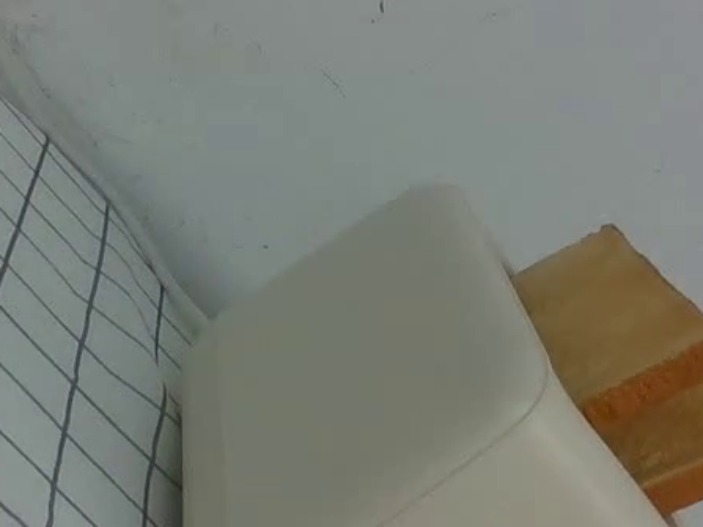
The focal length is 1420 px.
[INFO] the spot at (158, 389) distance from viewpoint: 68.6cm
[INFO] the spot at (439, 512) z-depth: 46.1cm
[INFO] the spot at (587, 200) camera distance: 77.8cm
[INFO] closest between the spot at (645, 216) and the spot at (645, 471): the spot at (645, 471)
